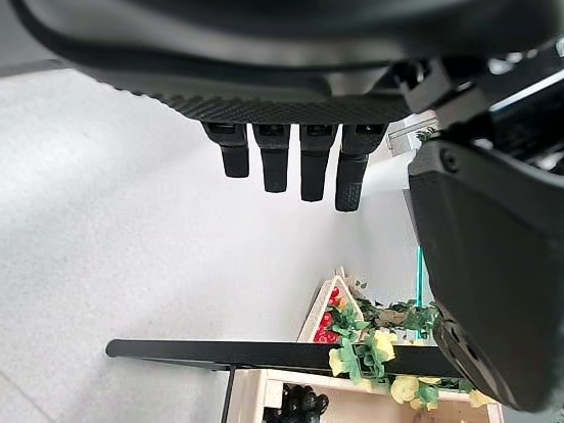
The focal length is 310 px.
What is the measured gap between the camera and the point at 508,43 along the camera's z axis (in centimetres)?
4.8

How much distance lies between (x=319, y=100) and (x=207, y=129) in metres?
0.057

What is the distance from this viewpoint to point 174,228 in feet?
2.443

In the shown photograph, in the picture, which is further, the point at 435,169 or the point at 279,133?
the point at 279,133

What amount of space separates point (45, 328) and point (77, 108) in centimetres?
40.0

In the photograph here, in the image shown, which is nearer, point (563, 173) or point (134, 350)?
point (563, 173)

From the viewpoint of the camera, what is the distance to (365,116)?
79 millimetres

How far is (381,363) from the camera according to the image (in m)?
0.312

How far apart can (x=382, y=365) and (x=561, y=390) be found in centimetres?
28.1

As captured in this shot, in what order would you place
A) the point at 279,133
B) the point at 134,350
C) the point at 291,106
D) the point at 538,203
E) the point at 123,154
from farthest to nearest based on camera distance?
the point at 123,154
the point at 134,350
the point at 279,133
the point at 291,106
the point at 538,203

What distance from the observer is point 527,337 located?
6.3cm

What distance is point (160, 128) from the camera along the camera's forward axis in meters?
0.770

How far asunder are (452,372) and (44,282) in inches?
23.04

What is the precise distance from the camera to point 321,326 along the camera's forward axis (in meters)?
1.176

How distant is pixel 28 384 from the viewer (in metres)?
0.458

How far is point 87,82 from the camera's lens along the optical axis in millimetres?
636

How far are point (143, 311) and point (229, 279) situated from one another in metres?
0.266

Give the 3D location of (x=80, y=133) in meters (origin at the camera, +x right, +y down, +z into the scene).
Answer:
(-0.385, -0.149, 0.604)

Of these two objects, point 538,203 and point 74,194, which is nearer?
point 538,203

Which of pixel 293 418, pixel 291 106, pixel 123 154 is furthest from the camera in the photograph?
pixel 123 154

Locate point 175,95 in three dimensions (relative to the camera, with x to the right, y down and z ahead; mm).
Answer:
(-24, -26, 70)

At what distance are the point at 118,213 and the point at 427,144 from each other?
0.673m

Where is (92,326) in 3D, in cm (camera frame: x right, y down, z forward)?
(-33.3, 20.2, 54.9)
